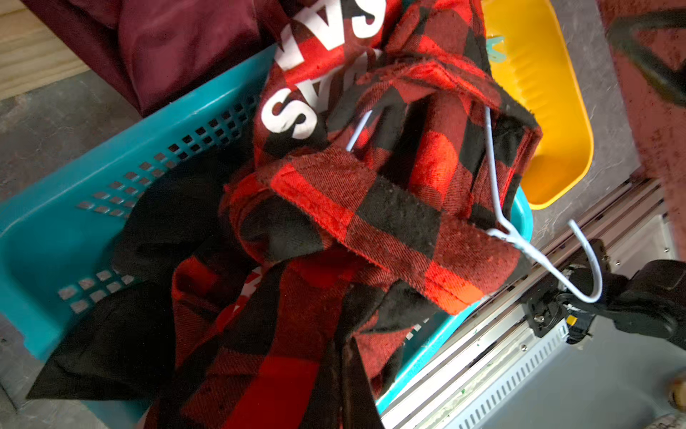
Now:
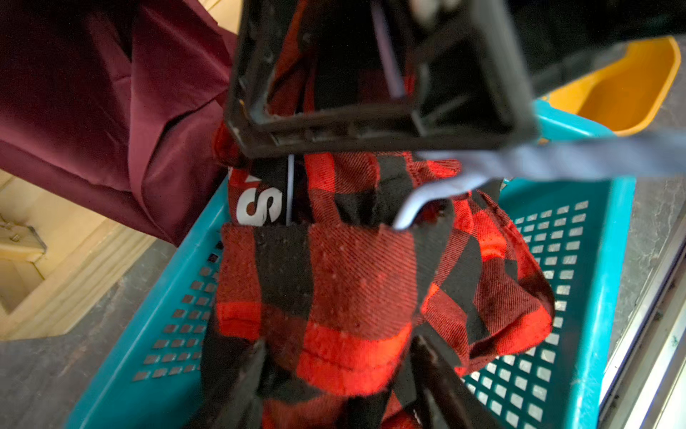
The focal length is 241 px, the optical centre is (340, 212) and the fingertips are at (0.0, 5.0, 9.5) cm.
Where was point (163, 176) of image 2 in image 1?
[160, 33]
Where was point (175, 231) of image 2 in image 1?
[152, 100]
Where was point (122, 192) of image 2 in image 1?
[101, 27]
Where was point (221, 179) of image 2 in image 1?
[225, 67]
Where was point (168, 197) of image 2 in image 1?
[157, 59]
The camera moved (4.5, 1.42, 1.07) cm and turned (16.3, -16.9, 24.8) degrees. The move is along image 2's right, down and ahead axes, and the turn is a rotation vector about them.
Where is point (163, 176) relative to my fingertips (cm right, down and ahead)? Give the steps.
Match in image 1: (160, 33)
Lens distortion: small
With the camera's turn undone = (160, 33) rotated by (-16.3, 16.9, -24.8) degrees = (234, 193)
Disparity in x = 234 - 163 = 71 px
Pixels from centre = 234 - 340 = -106 px
Depth = (focal length * move right - pixels from centre * move ahead) / disparity = (241 * 4.5 - (-106) * 1.07) / 71 = (1084.5 - (-113.42)) / 71 = 1197.92 / 71 = 16.9 cm
Right of the camera = (x - centre x) * depth / focal length = (163 - 340) * 16.9 / 241 = -12.4 cm
Down from the camera = (y - centre y) * depth / focal length = (176 - 212) * 16.9 / 241 = -2.5 cm
Offset = (right, down, depth) - fingertips = (-12.4, -2.5, 16.9) - (0.0, 5.0, 9.5) = (-12.4, -7.5, 7.4) cm
Would the fingertips close on that exact spot? no
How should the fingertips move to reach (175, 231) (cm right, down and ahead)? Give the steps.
Match in image 1: (152, 100)
Lens distortion: small
With the camera's turn undone = (152, 100) rotated by (-16.3, 16.9, -24.8) degrees = (241, 241)
Disparity in x = 241 - 175 = 66 px
Pixels from centre = 241 - 340 = -99 px
Depth = (focal length * move right - pixels from centre * move ahead) / disparity = (241 * 4.5 - (-99) * 1.07) / 66 = (1084.5 - (-105.93)) / 66 = 1190.43 / 66 = 18.0 cm
Right of the camera = (x - centre x) * depth / focal length = (175 - 340) * 18.0 / 241 = -12.3 cm
Down from the camera = (y - centre y) * depth / focal length = (231 - 212) * 18.0 / 241 = 1.4 cm
Offset = (right, down, depth) - fingertips = (-12.3, 1.4, 18.0) - (0.0, 5.0, 9.5) = (-12.3, -3.6, 8.5) cm
Would the fingertips close on that exact spot? no
